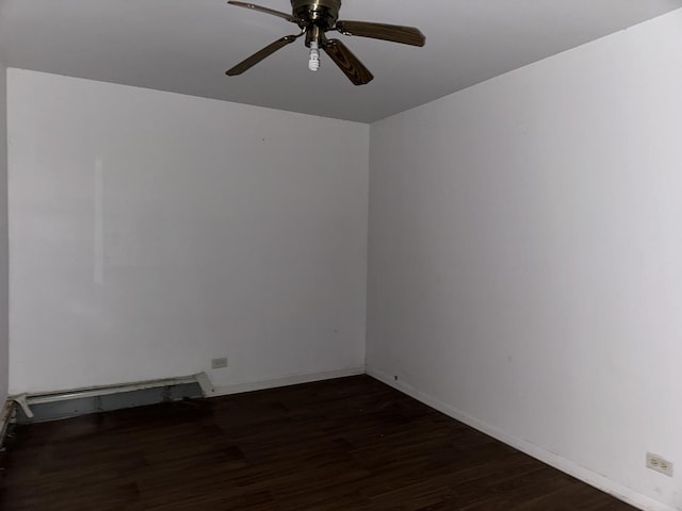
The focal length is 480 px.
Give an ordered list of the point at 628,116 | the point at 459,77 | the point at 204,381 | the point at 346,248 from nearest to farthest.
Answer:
the point at 628,116 → the point at 459,77 → the point at 204,381 → the point at 346,248

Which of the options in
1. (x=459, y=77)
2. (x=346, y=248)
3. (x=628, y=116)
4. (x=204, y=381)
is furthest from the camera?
(x=346, y=248)

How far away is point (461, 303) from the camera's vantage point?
145 inches

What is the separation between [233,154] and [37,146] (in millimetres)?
1448

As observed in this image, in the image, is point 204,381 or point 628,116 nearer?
point 628,116

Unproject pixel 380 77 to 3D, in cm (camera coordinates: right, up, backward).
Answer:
(28, 125, -337)

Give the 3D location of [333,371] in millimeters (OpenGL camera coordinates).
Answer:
(-79, -1138, -4727)

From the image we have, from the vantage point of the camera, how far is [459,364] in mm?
3715

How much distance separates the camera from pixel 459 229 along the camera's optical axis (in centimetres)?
370

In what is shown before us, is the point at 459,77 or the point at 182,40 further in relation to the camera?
the point at 459,77

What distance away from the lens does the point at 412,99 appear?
3908 mm

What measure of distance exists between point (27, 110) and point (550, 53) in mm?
3573

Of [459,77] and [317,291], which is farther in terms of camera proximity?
[317,291]

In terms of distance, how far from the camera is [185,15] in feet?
8.06

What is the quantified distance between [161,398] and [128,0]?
2924mm

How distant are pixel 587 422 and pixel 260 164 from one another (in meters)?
3.18

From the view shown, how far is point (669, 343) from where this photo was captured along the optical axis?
2.41m

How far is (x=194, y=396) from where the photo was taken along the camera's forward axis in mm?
4027

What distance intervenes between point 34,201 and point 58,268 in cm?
52

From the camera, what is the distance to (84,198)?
3664mm

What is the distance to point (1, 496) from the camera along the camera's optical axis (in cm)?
254

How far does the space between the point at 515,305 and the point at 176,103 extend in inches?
120

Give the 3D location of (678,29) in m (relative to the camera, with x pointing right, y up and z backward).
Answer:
(1.65, 1.11, -2.35)
